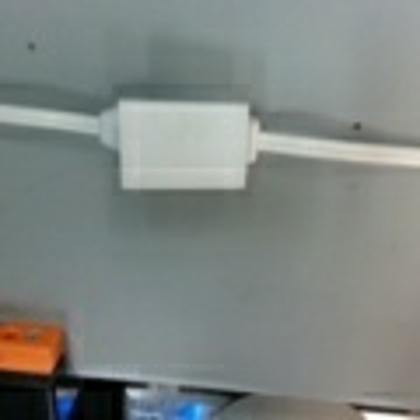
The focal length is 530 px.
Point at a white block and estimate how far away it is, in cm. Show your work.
Pixel: (162, 145)
Edge pixels: (120, 145), (246, 145)
Span in pixels = 246 - 120 = 126 px
Real span ≈ 4.3 cm
Depth = focal length * real span / span in pixels = 530 * 4.3 / 126 = 18.1 cm
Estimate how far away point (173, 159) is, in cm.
18.4
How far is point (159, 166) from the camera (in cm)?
18.5
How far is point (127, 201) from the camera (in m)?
0.220
